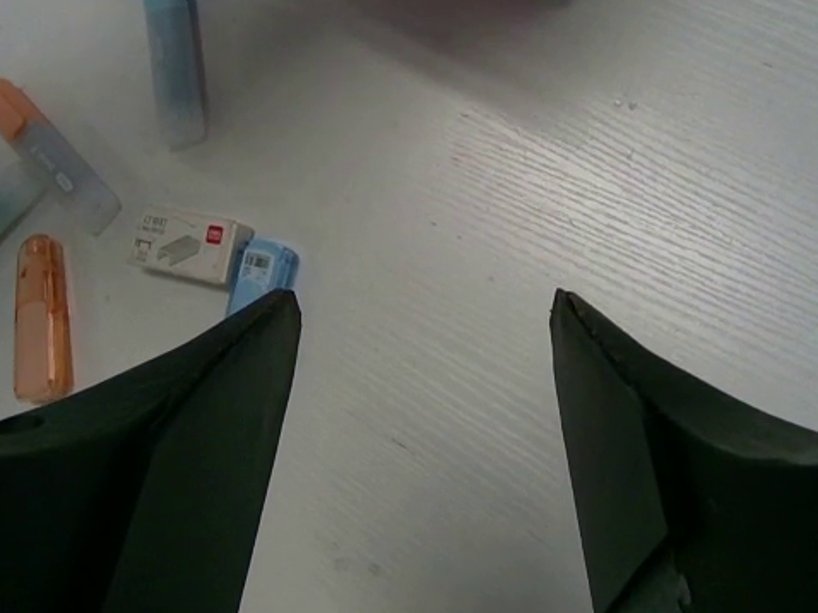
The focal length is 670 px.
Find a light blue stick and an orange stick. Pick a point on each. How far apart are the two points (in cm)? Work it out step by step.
Light blue stick: pixel (171, 64), depth ~ 34.2 cm
Orange stick: pixel (43, 315), depth ~ 33.5 cm
Offset in the image plane ~ 14.3 cm
Depth offset = 34.2 - 33.5 = 0.7 cm
Total distance = sqrt(offset in the image plane**2 + depth offset**2) = sqrt(14.3**2 + 0.7**2) = 14.3 cm
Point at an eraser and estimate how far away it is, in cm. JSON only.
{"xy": [192, 245], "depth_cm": 31.6}
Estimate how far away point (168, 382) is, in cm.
9.1
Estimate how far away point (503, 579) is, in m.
0.266
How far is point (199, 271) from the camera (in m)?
0.313
